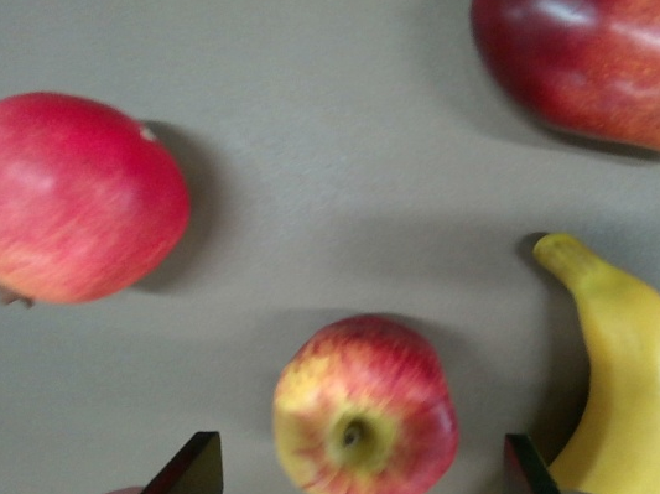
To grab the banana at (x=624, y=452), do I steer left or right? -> right
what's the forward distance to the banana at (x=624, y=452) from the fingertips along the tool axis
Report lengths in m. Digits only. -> 0.03
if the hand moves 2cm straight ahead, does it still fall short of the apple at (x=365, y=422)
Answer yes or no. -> No.
